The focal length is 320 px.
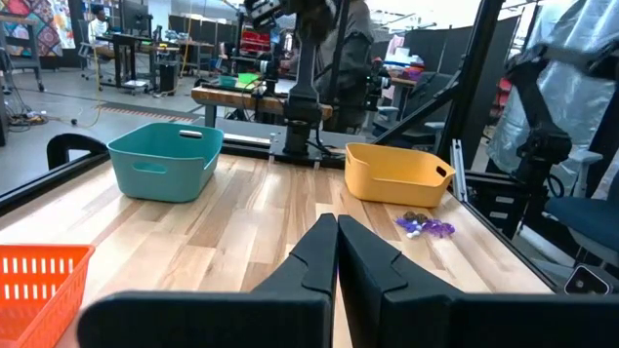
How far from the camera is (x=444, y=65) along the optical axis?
3.673m

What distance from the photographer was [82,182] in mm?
524

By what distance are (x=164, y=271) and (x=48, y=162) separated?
1.387 feet

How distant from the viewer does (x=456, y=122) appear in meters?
0.737

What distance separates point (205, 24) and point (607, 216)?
5466 mm

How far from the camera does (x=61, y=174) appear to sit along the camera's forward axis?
0.507 metres

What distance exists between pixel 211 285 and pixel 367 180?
1.140ft

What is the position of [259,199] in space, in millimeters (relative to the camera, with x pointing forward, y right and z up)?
(561, -89, -45)

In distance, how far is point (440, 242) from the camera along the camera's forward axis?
1.664ft

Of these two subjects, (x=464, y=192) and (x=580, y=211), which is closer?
(x=464, y=192)

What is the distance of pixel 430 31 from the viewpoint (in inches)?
158.90

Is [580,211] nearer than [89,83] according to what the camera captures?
Yes

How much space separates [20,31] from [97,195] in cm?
615.7

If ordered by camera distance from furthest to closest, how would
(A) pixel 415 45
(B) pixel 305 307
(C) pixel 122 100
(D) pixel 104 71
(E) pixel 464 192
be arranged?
(D) pixel 104 71, (C) pixel 122 100, (A) pixel 415 45, (E) pixel 464 192, (B) pixel 305 307

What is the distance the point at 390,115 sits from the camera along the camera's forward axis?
3.374 metres

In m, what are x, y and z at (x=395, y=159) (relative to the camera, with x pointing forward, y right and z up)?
(0.716, 0.195, 0.033)

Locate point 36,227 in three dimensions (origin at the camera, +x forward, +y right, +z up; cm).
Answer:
(39.4, -34.4, -6.8)

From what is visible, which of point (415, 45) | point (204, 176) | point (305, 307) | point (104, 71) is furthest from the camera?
point (104, 71)

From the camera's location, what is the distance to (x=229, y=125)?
172.0 centimetres

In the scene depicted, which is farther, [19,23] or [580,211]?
[19,23]

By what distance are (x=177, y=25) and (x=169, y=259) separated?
565.3 centimetres

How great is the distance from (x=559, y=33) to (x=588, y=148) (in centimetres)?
90.9

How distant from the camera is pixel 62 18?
490.4 centimetres
